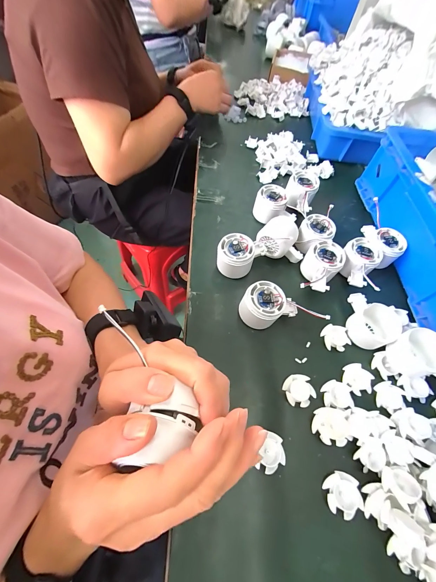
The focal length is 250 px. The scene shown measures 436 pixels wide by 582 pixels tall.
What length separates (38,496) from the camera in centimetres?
18.3

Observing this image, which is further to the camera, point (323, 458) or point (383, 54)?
point (383, 54)

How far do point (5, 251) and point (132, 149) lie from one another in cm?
35.4

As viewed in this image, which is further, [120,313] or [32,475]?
[120,313]

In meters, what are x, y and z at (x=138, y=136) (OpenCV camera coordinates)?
(-0.154, -0.296, 0.475)

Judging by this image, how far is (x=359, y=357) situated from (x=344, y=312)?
7.1cm

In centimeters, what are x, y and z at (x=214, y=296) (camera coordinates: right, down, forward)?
(-0.6, 0.8, 39.8)

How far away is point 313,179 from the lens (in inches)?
18.98

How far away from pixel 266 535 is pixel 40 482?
229 millimetres

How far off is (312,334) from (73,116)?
0.57 metres

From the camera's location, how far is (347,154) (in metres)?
0.57

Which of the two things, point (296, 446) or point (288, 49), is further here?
point (288, 49)

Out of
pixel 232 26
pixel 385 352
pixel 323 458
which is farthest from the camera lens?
pixel 232 26

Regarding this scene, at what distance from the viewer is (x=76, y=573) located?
0.572 ft

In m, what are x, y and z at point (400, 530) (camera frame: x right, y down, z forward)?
(0.180, 0.236, 0.243)

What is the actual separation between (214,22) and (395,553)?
1390mm

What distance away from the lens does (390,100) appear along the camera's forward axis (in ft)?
1.64

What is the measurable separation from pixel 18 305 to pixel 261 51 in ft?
3.63

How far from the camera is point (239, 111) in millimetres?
670

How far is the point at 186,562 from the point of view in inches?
9.64

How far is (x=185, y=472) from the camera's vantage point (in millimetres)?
125

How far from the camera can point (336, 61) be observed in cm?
57.6

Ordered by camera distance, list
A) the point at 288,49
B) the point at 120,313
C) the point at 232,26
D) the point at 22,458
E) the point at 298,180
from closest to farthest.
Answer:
the point at 22,458
the point at 120,313
the point at 298,180
the point at 288,49
the point at 232,26
